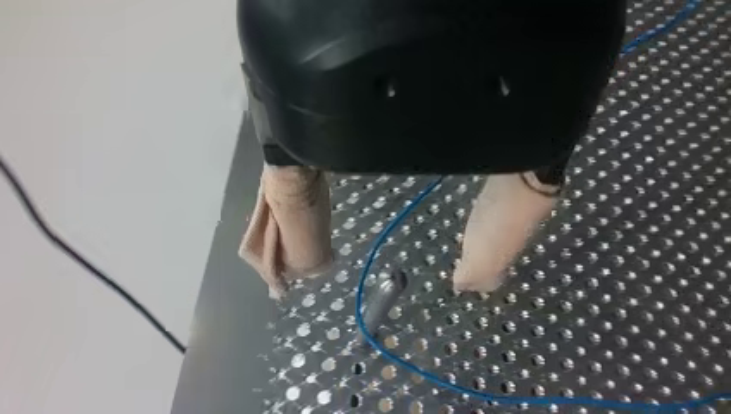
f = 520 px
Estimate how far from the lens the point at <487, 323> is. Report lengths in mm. 363 mm
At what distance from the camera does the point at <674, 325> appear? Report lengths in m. 0.376 m
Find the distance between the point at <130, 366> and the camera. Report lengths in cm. 33.4 cm
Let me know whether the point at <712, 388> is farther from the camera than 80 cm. No
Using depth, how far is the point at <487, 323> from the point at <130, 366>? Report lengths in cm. 23.6 cm
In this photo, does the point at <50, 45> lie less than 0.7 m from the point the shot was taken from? Yes
